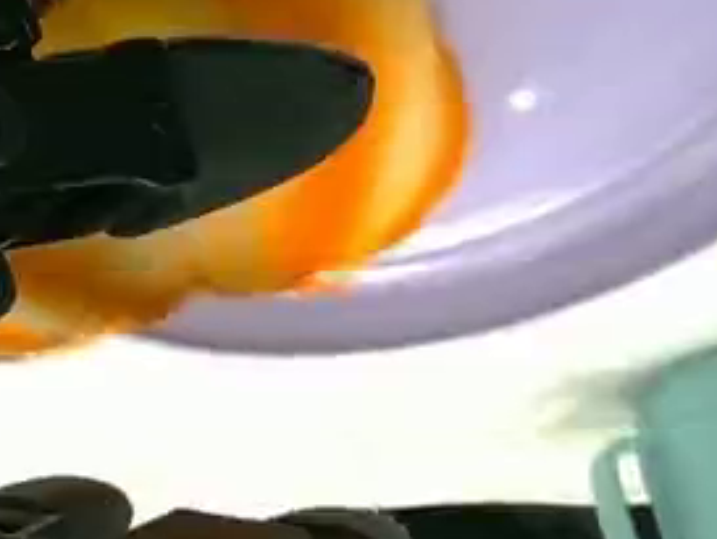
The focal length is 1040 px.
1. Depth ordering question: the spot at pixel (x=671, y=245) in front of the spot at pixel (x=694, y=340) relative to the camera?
yes
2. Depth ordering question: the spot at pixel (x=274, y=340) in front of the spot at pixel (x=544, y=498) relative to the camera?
yes
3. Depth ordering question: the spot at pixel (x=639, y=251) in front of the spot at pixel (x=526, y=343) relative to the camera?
yes
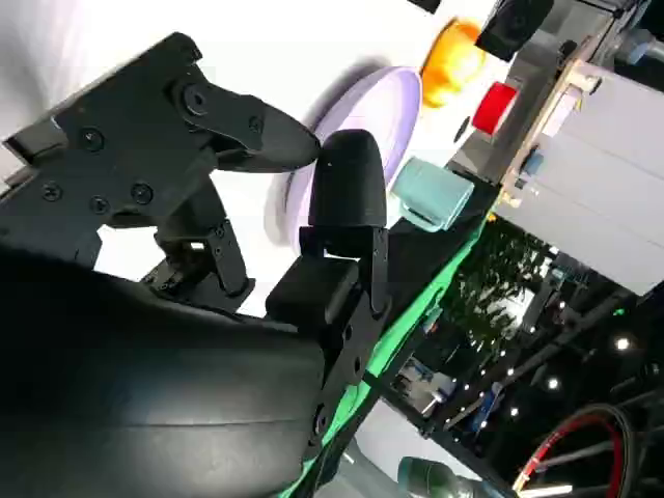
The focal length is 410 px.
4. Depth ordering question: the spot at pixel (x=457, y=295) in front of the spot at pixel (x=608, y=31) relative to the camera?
no
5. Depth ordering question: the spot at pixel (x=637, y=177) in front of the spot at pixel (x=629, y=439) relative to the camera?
yes
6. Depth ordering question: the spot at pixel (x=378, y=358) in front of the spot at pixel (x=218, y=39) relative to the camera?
no
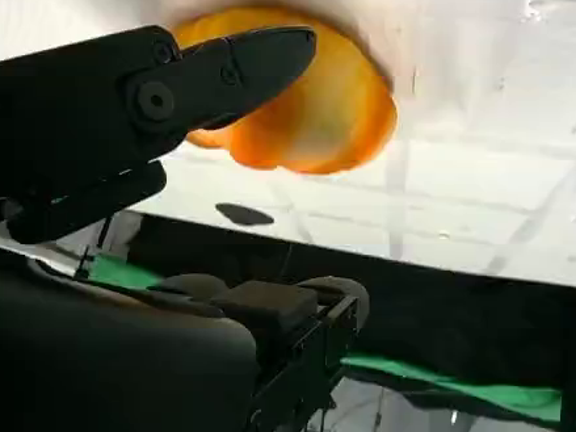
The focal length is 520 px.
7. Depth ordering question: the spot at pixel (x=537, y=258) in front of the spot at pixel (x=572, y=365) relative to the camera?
yes
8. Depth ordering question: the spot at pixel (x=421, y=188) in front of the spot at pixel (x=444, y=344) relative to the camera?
yes
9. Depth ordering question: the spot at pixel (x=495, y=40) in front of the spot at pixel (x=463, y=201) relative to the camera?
yes
